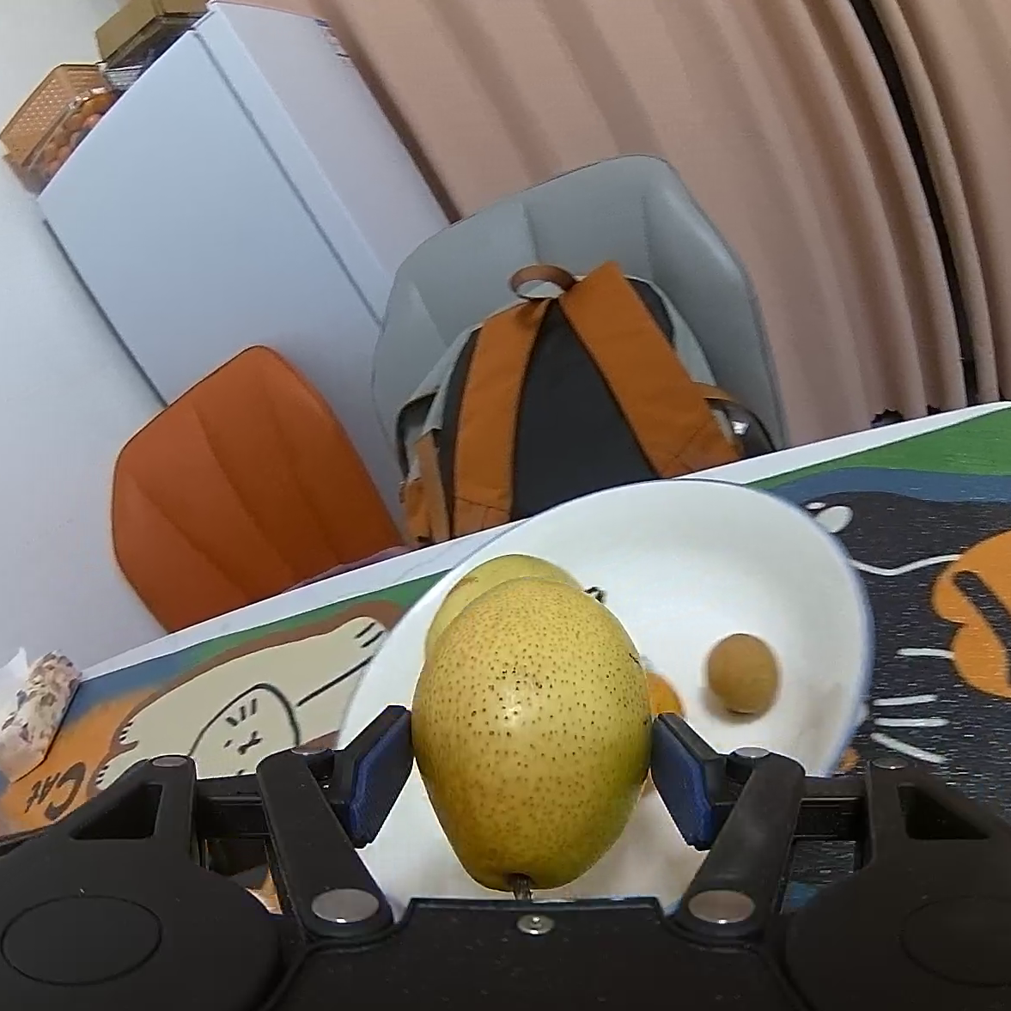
> would the speckled yellow pear at (532, 696) be more than 0.89 inches across
Write 1 for yes and 0 for no.
1
> If I'm looking through this camera, how far away is the white plate at (695, 563)?
10.3 inches.
> Depth comparison between the speckled yellow pear at (532, 696) and the brown longan at (742, 668): which is farther?
The brown longan.
